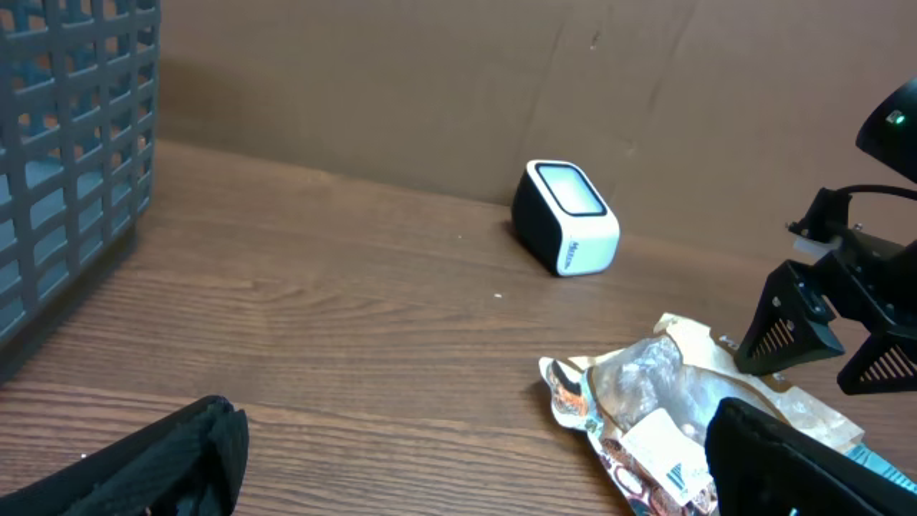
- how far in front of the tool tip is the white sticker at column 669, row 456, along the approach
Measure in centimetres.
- Roughly 13.1 centimeters
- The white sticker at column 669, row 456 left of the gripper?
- No
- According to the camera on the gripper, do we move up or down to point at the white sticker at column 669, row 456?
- Down
